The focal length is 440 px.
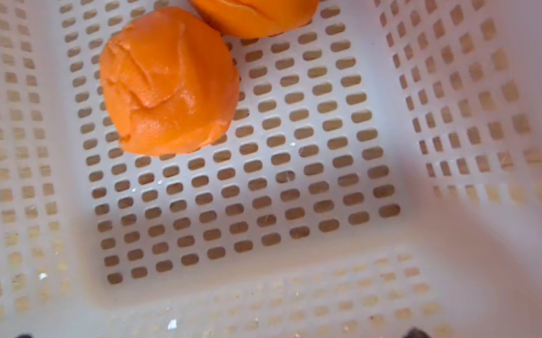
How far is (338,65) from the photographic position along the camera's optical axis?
0.813 ft

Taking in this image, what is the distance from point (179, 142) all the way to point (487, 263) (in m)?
0.134

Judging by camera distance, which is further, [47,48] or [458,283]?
[47,48]

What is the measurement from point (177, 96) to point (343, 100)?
9.8cm

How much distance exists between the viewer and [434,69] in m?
0.200

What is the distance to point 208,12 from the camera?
8.05 inches

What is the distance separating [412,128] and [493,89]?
2.65 inches

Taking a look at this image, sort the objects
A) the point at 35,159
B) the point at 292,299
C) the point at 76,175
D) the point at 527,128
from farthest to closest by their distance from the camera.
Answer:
the point at 76,175, the point at 35,159, the point at 292,299, the point at 527,128

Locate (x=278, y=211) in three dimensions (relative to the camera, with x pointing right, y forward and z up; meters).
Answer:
(0.003, 0.249, -0.020)

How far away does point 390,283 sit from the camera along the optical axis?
0.211 meters

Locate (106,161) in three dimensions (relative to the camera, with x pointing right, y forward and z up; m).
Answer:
(-0.101, 0.261, 0.005)

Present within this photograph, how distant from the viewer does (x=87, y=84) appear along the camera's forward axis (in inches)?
10.37

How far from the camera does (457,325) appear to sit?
0.170 m

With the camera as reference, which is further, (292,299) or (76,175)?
(76,175)

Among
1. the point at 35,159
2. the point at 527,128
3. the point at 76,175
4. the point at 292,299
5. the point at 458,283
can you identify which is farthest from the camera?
the point at 76,175

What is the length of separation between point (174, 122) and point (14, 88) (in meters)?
0.115

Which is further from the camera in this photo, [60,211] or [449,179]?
[60,211]

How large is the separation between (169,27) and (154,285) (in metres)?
0.139

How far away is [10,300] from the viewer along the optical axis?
8.41 inches

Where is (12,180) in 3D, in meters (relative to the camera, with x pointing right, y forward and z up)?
(-0.140, 0.227, -0.005)

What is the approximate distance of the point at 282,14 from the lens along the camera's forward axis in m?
0.196

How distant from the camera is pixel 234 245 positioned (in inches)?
9.93

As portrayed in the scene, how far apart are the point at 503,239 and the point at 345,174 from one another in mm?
83
